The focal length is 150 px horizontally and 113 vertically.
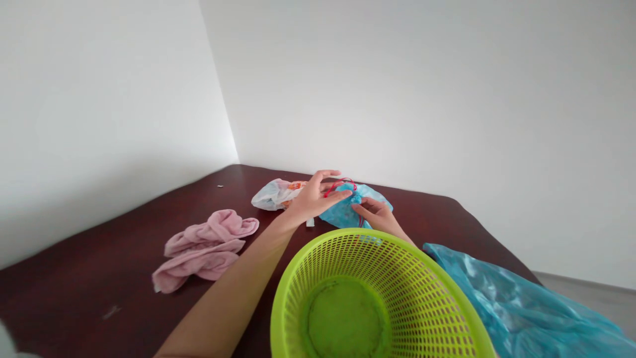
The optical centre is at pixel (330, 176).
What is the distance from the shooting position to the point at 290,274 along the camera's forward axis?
216 mm

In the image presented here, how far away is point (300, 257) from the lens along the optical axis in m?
0.24

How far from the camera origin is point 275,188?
57.1 cm

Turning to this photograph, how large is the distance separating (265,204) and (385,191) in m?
0.67

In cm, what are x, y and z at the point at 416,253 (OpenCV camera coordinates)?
(15.5, 18.5, 28.0)

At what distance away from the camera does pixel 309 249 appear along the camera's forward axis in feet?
0.84

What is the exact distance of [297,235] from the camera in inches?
21.37

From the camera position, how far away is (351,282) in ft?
1.29

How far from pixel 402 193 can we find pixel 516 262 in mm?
508

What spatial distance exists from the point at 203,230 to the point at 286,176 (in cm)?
51.8

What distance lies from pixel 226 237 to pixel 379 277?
0.41 metres

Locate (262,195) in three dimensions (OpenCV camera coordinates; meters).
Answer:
(-0.244, 0.090, 0.548)

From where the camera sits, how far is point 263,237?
294 millimetres

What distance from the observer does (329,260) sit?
33.3 cm

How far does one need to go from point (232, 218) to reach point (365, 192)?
1.452ft

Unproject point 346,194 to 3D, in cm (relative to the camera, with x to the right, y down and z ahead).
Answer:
(3.4, 5.1, 33.7)

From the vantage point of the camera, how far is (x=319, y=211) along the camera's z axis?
315mm

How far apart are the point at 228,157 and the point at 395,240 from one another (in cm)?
97.4
